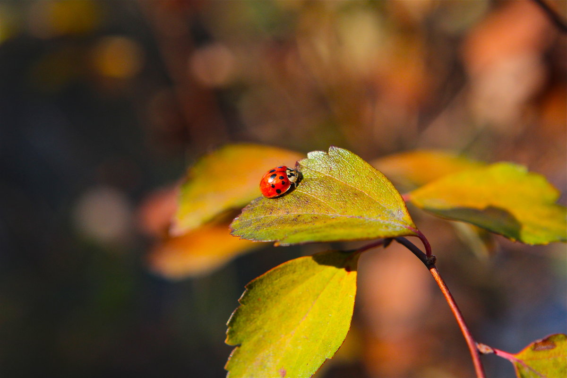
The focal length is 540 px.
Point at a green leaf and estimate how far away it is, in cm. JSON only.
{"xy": [329, 204], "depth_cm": 7.6}
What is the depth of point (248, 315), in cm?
7.7
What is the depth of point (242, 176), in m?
0.112
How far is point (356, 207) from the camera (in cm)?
7.5
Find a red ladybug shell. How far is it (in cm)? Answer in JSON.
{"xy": [277, 181], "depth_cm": 9.1}
